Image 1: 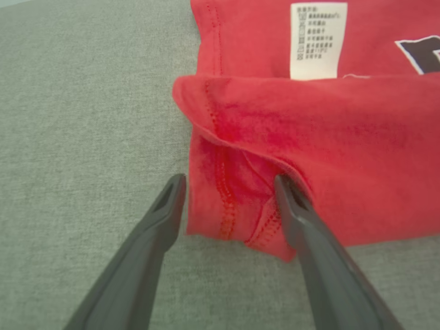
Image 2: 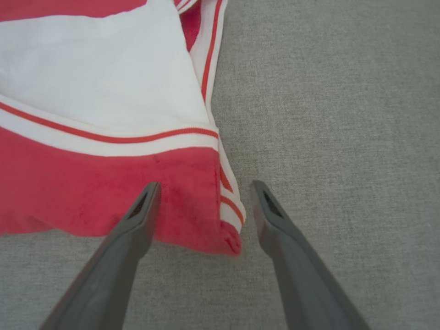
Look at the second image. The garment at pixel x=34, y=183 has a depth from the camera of 120 mm.
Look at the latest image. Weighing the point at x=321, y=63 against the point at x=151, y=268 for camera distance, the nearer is the point at x=151, y=268.
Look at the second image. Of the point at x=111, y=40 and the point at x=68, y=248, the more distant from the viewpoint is the point at x=111, y=40.
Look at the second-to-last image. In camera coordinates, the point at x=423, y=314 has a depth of 84 mm.
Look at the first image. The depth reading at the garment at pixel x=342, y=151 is 102 mm.
